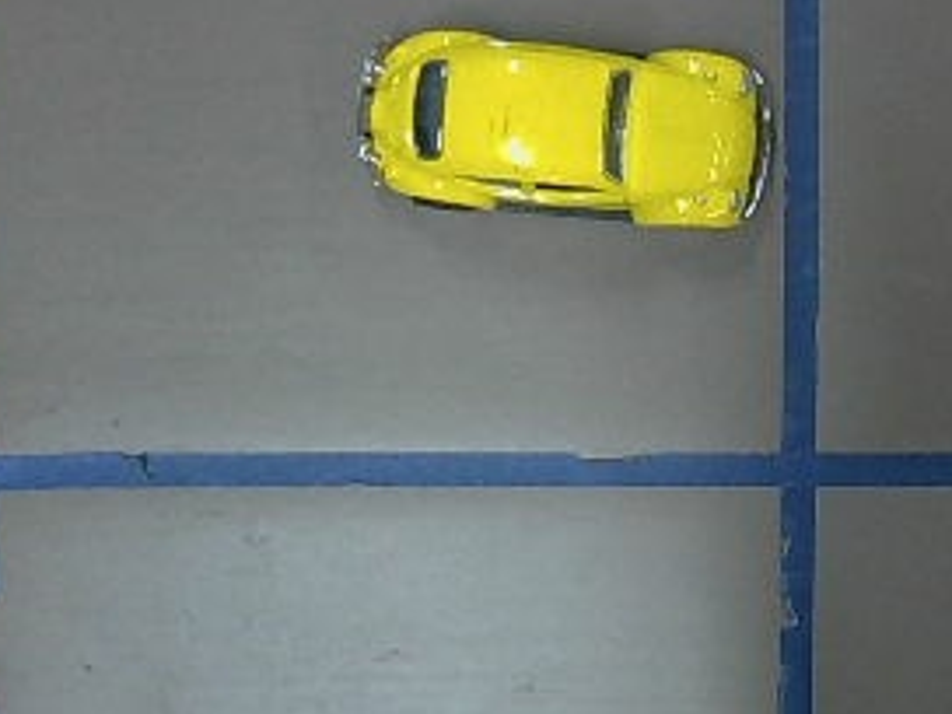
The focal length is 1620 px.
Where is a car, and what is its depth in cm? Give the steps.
Position in the image: (481, 120)
Opposite edges: (358, 110), (770, 146)
Apparent size = sqrt((770 - 358)^2 + (146 - 110)^2) = 414 px
Physical size: about 11.5 cm
Depth = focal length * physical size / apparent size = 1620 * 11.5 / 414 = 45.0 cm
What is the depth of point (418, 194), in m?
0.45
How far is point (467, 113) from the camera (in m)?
0.43
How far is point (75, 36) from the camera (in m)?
0.46
